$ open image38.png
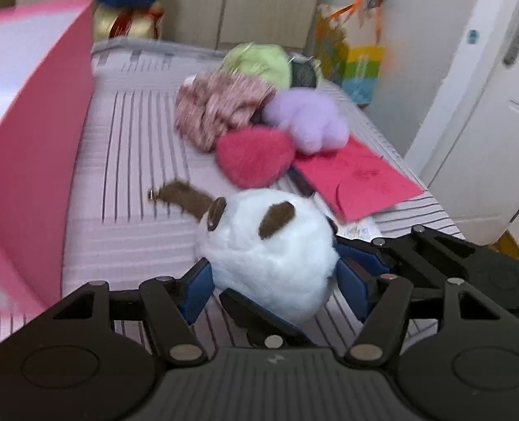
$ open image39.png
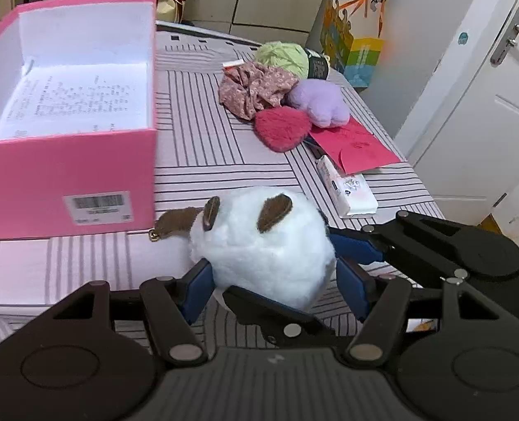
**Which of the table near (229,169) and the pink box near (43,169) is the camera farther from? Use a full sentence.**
Between the table near (229,169) and the pink box near (43,169), the object deeper in the scene is the table.

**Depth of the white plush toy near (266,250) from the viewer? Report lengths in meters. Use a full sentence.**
The image puts the white plush toy near (266,250) at a depth of 0.146 metres.

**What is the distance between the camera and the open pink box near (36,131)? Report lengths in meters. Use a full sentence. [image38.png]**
The camera is separated from the open pink box near (36,131) by 0.137 metres.

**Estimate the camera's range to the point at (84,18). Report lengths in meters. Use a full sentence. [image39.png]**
The depth of the point at (84,18) is 0.306 metres.

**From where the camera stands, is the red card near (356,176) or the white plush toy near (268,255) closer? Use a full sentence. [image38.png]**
Comparing how far the red card near (356,176) and the white plush toy near (268,255) are from the camera, the nearer is the white plush toy.

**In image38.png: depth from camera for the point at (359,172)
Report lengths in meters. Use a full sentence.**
Seen from the camera, the point at (359,172) lies at a depth of 0.253 metres.

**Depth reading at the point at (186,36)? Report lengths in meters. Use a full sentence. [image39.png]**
The point at (186,36) has a depth from the camera of 0.514 metres.

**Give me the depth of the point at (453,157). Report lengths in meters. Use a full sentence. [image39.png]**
The distance between the camera and the point at (453,157) comes out to 0.914 metres.

